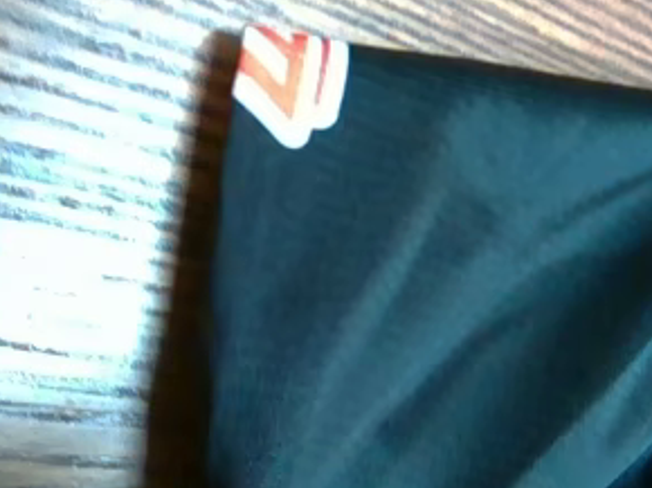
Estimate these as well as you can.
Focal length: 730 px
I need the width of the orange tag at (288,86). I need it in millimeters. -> 15 millimeters.
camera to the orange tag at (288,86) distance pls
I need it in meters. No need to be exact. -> 0.10 meters.
